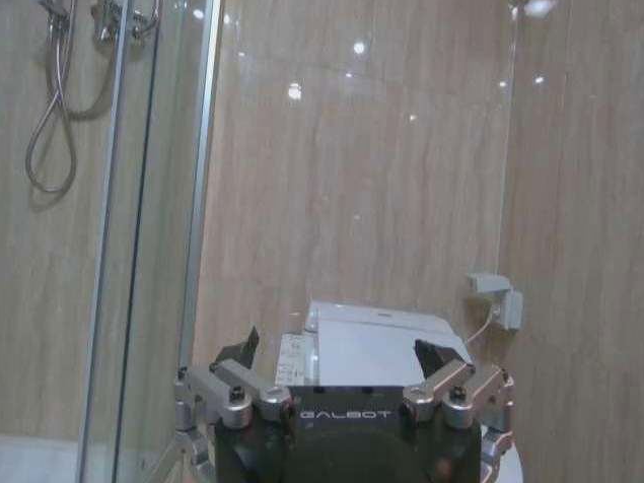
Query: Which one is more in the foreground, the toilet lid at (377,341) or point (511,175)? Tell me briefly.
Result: The toilet lid at (377,341).
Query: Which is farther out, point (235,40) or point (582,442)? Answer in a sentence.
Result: It's point (235,40).
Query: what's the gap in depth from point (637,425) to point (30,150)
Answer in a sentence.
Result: Point (30,150) is 36.7cm farther back.
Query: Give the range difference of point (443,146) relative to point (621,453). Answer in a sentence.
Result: It's 48.9cm farther away.
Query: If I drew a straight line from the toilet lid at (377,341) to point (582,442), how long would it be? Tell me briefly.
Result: Around 51.6cm, point to point.
